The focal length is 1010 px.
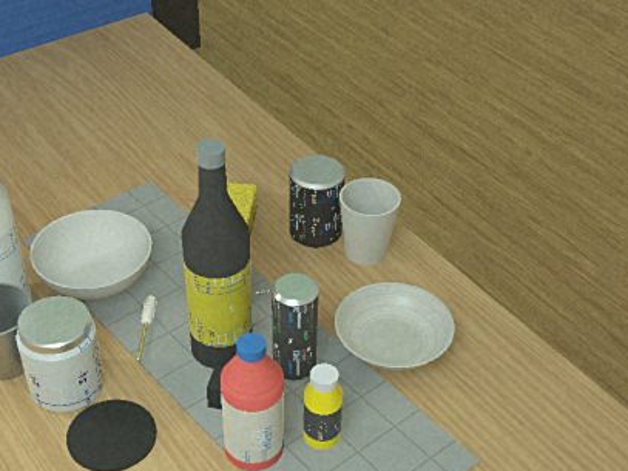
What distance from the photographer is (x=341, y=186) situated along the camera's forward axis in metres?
1.341

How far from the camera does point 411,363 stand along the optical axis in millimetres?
1220

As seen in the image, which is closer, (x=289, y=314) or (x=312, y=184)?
(x=289, y=314)

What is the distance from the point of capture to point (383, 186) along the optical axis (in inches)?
53.29

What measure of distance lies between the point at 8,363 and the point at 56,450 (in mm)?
127

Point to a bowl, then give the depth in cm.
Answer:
(394, 326), 127.3 cm

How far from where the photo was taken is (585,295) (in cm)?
223.1

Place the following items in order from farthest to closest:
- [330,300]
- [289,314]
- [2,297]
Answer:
[330,300] → [2,297] → [289,314]

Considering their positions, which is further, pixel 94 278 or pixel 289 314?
pixel 94 278

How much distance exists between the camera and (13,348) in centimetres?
115.8

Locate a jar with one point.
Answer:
[60, 354]

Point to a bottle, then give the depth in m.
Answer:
(252, 405), 1.030 m

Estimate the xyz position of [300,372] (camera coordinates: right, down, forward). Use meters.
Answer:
(-0.016, 0.163, 1.192)

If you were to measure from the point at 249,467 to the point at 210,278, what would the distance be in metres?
0.212

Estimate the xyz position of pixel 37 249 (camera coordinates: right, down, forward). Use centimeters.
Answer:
(-36.0, 1.8, 130.8)

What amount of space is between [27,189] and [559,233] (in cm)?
135.5

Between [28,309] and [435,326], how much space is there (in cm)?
49.3

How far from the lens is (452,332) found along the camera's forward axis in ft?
4.018

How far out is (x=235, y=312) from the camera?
3.811 feet

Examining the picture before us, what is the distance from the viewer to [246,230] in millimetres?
1116
